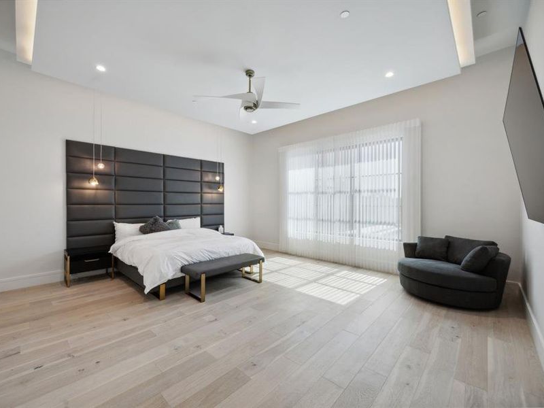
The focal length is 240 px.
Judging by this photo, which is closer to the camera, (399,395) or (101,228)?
(399,395)

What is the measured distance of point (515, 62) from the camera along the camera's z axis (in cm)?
165

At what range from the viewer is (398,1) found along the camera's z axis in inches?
93.4

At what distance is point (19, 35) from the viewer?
2.78m

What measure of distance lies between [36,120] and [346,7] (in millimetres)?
4758

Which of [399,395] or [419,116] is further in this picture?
[419,116]

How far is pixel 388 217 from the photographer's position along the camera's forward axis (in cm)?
470

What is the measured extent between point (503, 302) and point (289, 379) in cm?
326

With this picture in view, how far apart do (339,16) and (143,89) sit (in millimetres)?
3266

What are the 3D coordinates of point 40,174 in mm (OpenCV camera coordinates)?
(-3796, -486, 3685)

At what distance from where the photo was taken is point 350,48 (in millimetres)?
3061

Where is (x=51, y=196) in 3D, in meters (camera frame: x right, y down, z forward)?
(-3.70, -0.12, 3.78)

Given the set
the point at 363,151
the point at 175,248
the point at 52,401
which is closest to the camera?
the point at 52,401

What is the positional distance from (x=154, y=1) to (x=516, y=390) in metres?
4.46

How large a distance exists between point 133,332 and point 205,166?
423cm

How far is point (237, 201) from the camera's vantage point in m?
6.90

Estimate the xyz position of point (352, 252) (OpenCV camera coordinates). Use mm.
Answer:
(1704, 1039, 5207)

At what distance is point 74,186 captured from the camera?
3.97 meters

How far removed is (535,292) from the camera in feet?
8.54

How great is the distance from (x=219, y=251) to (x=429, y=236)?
370 cm

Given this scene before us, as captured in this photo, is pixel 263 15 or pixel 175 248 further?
pixel 175 248

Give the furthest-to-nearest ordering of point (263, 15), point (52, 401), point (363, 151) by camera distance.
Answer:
point (363, 151), point (263, 15), point (52, 401)

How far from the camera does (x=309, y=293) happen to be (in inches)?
144
